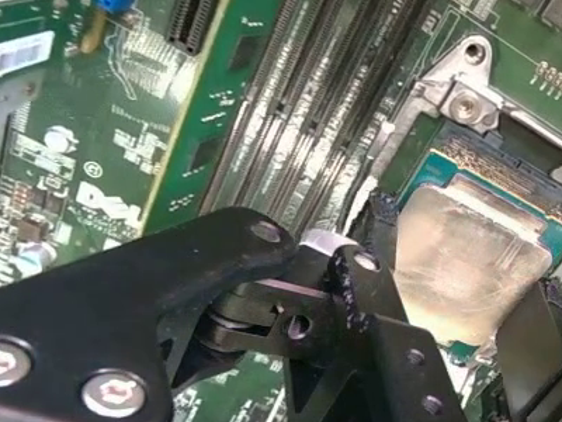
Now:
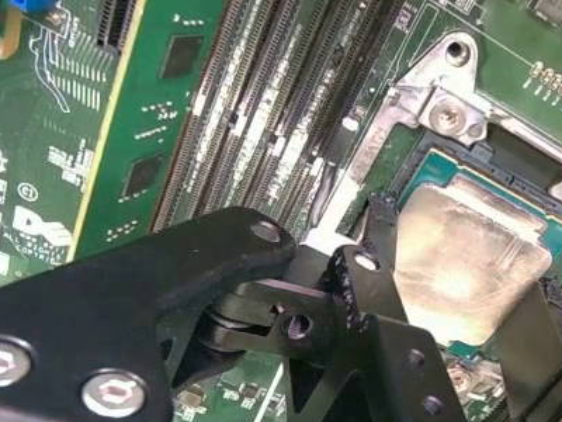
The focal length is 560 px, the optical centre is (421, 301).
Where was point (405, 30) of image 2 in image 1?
[430, 32]
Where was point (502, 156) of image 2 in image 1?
[511, 143]
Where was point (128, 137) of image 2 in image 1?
[197, 119]
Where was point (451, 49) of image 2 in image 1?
[469, 50]
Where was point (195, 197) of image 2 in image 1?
[243, 176]
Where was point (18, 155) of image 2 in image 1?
[88, 136]
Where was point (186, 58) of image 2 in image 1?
[247, 54]
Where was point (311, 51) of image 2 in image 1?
[349, 49]
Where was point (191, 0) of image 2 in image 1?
[257, 5]
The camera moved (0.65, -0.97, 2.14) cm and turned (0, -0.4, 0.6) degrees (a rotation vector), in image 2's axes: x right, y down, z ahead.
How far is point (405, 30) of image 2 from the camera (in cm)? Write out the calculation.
In image 1: (430, 32)
Lens distortion: small
Without the rotation = (430, 32) rotated by (0, 0.4, -0.6) degrees = (431, 32)
Disparity in x = 431 - 405 = 26 px
Pixels from centre = 431 - 421 = 10 px
Depth = (focal length × move right - pixels from centre × move ahead) / disparity = (560 × 0.65 - 10 × 2.14) / 26 = (364 - 21.4) / 26 = 342.6 / 26 = 13.2 cm
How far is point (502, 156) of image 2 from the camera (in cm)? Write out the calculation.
In image 1: (511, 143)
Lens distortion: small
Without the rotation = (511, 143) rotated by (0, 0.4, -0.6) degrees = (513, 142)
Disparity in y = 142 - 156 = -14 px
Pixels from centre = 142 - 301 = -159 px
Depth = (focal length × move down - pixels from centre × move ahead) / disparity = (560 × (-0.97) - (-159) × 2.14) / (-14) = (-543.2 - (-340.26)) / (-14) = -202.94 / (-14) = 14.5 cm
